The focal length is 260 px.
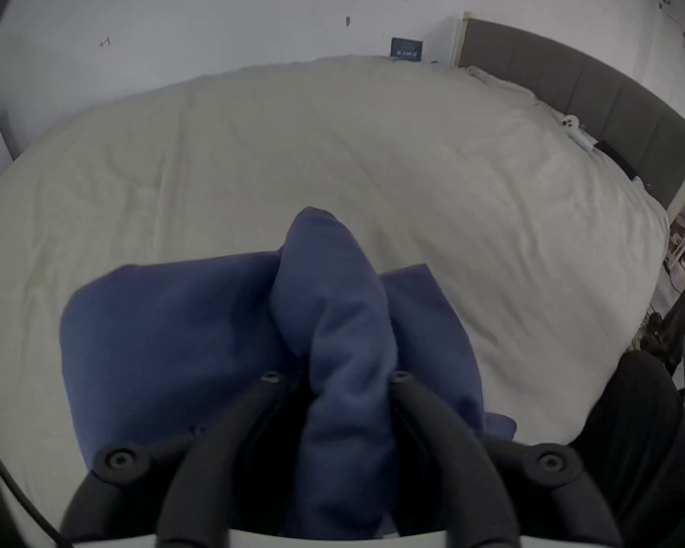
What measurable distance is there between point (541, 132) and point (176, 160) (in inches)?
28.88

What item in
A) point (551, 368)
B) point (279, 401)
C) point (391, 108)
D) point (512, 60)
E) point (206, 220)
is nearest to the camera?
point (279, 401)

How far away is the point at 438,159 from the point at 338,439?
0.316m

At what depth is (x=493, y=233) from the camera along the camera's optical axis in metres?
0.220

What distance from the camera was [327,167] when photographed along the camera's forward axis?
256mm

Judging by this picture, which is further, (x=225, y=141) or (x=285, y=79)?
(x=285, y=79)

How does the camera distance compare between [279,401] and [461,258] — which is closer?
[279,401]

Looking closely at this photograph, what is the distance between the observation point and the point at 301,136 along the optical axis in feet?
0.971

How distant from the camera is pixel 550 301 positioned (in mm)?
179

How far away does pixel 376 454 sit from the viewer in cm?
6.9

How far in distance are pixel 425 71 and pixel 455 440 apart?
39.31 inches

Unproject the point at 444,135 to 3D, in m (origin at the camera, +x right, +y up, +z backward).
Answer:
(0.157, 0.208, -0.338)

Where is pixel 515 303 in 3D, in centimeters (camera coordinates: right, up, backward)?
(13.7, -2.6, -17.7)

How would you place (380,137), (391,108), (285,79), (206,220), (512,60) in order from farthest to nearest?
(512,60) > (285,79) > (391,108) > (380,137) > (206,220)

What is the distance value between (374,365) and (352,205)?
0.165m

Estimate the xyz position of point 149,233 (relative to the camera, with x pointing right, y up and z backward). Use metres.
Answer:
(-0.170, 0.032, -0.186)

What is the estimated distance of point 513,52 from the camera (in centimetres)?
62.4

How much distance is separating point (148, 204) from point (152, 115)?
35.0cm

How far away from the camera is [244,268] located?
138 mm

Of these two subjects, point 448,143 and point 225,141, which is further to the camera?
point 448,143

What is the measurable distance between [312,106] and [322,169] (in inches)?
8.13

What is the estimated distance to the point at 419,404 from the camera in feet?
0.239

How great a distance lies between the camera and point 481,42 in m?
0.728
